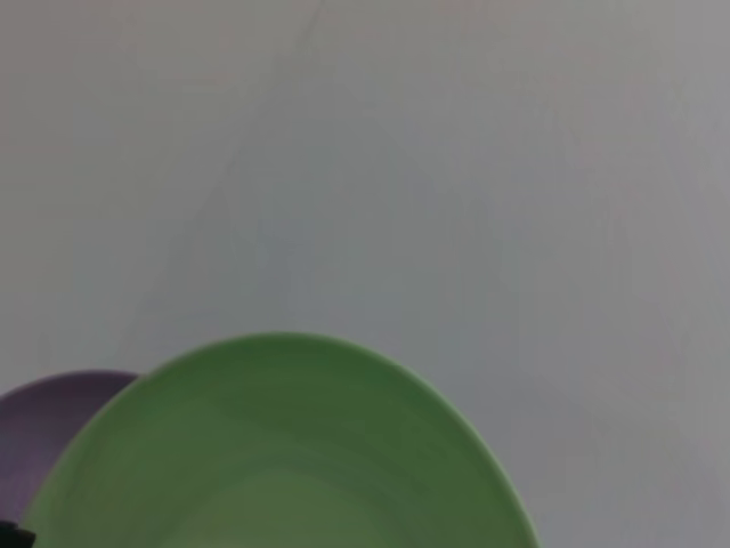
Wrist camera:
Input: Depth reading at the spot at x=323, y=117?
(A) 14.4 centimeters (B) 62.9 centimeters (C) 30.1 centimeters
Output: B
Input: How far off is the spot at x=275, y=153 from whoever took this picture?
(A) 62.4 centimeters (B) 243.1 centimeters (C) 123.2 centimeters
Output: A
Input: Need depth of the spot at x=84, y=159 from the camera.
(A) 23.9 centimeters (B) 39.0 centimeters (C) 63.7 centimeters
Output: C
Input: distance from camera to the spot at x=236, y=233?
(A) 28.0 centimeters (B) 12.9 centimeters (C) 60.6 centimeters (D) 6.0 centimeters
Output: C
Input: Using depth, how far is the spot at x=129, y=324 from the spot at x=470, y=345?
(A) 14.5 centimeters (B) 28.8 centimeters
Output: B
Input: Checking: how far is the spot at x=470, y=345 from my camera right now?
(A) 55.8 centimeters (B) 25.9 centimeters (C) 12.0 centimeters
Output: A
